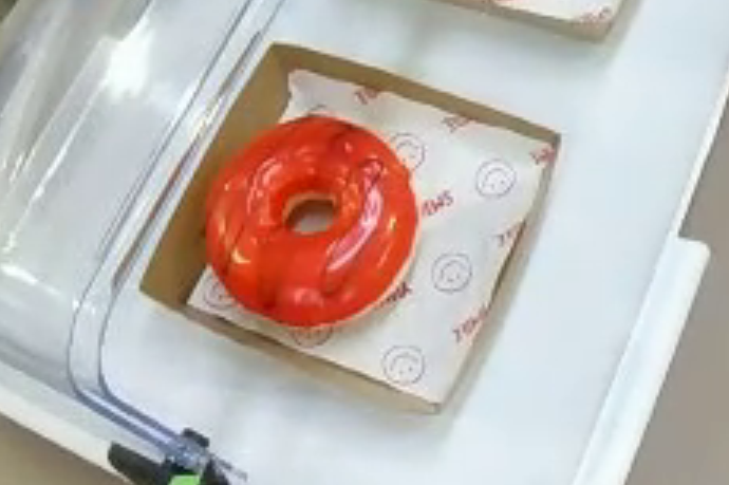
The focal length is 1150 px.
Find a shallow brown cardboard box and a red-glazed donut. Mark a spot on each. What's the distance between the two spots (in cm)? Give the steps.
Shallow brown cardboard box: pixel (175, 267), depth ≈ 48.0 cm
Red-glazed donut: pixel (296, 277), depth ≈ 45.4 cm
Offset in the image plane ≈ 5.6 cm
Depth offset = 48.0 - 45.4 = 2.6 cm
Straight-line distance = √(offset in the image plane² + depth offset²) = √(5.6² + 2.6²) = 6.2 cm
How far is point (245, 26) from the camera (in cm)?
33.3
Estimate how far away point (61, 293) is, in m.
0.311
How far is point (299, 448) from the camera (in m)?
0.456
